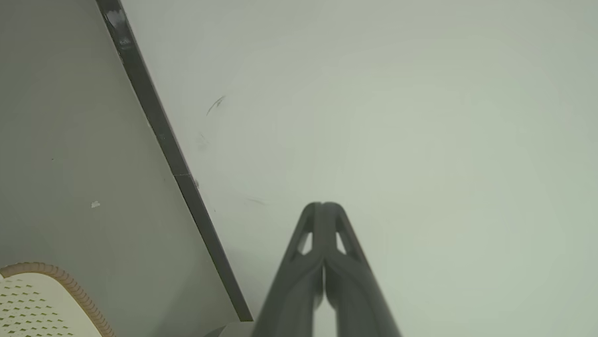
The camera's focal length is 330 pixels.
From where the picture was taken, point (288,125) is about 72.1 cm away.
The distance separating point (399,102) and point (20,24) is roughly 64.7 cm.
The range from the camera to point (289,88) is 67.7 cm.
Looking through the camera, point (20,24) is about 49.8 cm away.
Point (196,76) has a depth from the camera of 69.9 cm.
